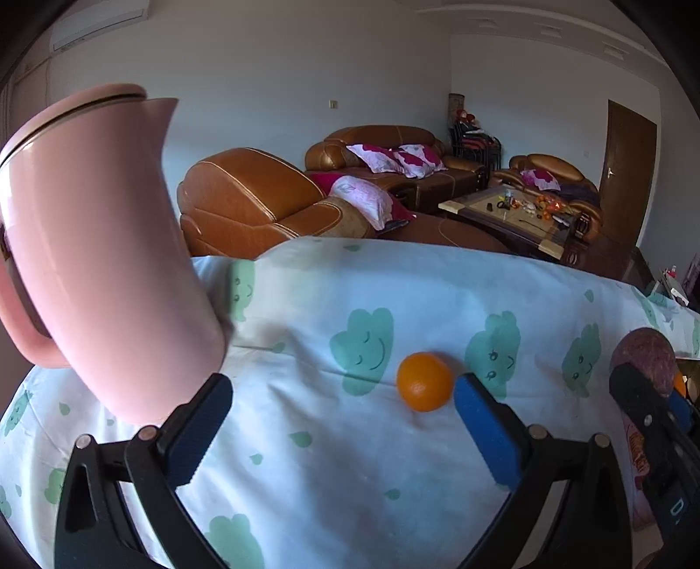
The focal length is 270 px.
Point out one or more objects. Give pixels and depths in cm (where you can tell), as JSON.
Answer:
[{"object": "pink kettle", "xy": [96, 258]}, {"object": "small orange", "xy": [423, 382], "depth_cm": 15.0}]

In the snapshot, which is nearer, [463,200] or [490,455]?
[490,455]

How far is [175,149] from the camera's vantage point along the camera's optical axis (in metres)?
1.434

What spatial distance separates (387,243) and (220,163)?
102.2 centimetres

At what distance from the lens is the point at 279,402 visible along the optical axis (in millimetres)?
161

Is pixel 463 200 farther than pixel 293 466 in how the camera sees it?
Yes

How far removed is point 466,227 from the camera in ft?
4.249

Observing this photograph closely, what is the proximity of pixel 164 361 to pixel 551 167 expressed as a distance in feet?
13.356

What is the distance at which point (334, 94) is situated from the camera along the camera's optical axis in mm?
2056

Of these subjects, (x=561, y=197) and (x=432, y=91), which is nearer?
(x=561, y=197)

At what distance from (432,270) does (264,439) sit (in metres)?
0.159

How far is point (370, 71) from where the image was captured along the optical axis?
7.024 ft

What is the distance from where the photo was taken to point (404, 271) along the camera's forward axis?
0.187 meters

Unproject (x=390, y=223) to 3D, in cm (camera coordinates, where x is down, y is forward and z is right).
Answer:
(-35.7, 120.4, 22.8)

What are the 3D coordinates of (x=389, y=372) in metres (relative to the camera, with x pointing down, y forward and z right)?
(0.051, 0.182, 0.034)

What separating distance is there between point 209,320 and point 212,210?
3.769ft

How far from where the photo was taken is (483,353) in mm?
165

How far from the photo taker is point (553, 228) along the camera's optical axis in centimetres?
124.8
